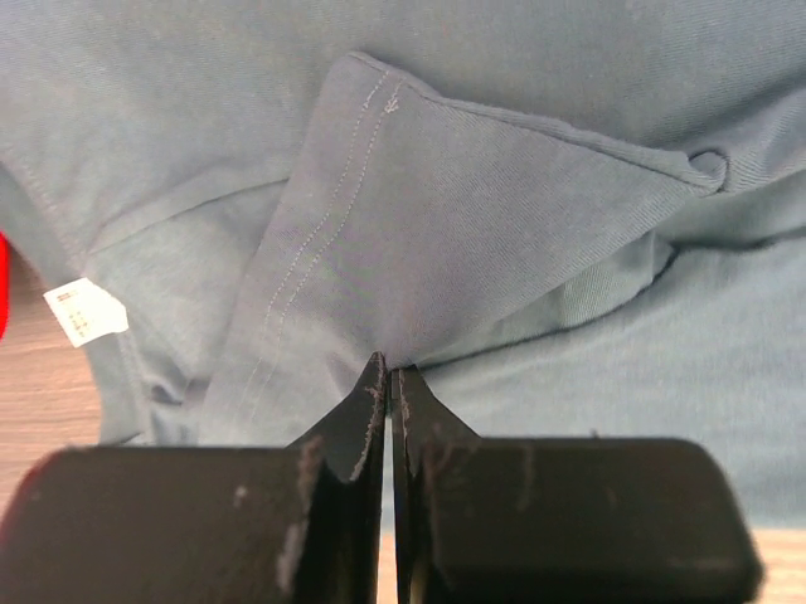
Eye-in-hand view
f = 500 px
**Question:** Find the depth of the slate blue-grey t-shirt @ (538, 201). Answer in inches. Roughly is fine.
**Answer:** Approximately 5 in.

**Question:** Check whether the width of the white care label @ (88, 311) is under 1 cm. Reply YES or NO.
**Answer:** NO.

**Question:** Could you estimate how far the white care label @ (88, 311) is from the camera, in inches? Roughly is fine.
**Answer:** Approximately 8 in.

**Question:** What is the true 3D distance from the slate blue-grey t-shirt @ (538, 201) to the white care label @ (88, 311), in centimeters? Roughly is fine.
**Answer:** Approximately 19 cm.

